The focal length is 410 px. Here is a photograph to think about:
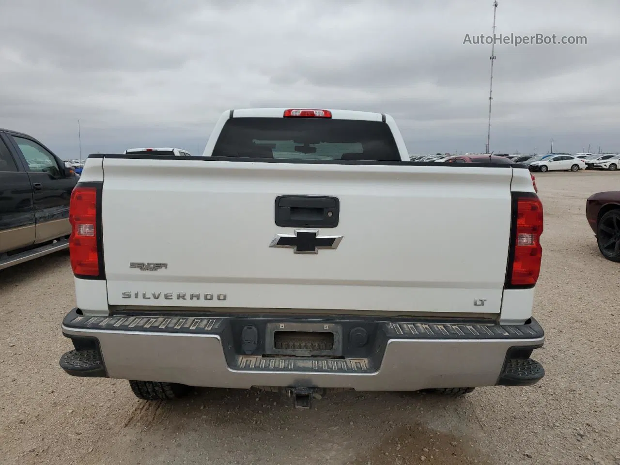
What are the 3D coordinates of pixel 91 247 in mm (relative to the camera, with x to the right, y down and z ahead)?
(-1112, 78, 2105)

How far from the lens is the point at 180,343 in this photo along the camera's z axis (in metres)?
2.04

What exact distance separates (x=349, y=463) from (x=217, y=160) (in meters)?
1.89

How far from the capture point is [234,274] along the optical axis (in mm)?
2146

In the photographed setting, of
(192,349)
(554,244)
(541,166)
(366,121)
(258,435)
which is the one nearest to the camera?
(192,349)

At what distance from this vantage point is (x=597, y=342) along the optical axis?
4.09m

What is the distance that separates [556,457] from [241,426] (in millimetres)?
1973

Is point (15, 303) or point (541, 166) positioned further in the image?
point (541, 166)

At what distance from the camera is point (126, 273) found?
2.14 meters

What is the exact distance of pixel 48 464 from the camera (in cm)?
240

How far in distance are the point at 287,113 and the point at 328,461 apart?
104 inches

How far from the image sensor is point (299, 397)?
2174mm

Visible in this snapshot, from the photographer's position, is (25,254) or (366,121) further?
(25,254)

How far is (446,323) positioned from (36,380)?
319 cm

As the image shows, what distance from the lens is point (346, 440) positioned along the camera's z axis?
2.63 meters

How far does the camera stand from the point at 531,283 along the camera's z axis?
215 centimetres

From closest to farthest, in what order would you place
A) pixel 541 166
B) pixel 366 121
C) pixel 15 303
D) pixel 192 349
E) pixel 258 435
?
pixel 192 349 < pixel 258 435 < pixel 366 121 < pixel 15 303 < pixel 541 166

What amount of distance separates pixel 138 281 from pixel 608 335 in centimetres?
456

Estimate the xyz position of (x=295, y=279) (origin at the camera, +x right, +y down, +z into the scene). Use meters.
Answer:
(-0.07, 0.24, 2.16)

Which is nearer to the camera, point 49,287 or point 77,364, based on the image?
point 77,364

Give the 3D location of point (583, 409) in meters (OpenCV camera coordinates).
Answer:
(1.98, 1.28, 2.99)

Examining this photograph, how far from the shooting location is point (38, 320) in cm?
449

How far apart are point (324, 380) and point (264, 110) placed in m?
2.46
